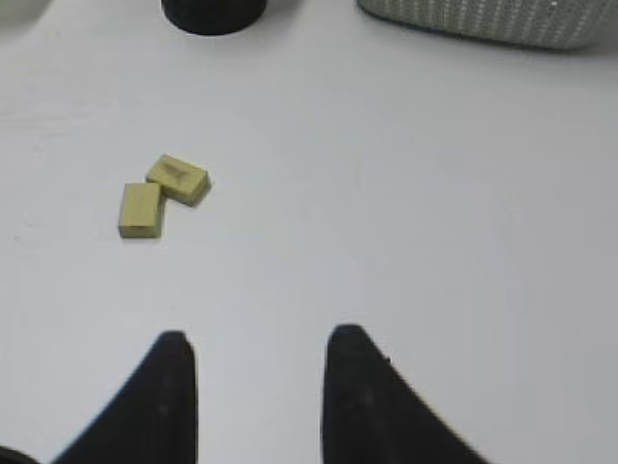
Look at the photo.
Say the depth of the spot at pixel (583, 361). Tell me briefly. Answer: About 35.4 cm from the camera.
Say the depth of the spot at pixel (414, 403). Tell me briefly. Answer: About 9.5 cm from the camera.
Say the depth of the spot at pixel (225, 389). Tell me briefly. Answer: About 34.4 cm from the camera.
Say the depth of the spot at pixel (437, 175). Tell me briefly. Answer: About 42.4 cm from the camera.
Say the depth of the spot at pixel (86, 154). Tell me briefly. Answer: About 43.6 cm from the camera.
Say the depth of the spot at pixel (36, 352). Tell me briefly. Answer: About 35.6 cm from the camera.
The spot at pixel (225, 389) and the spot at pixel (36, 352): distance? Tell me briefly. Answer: 9.4 cm
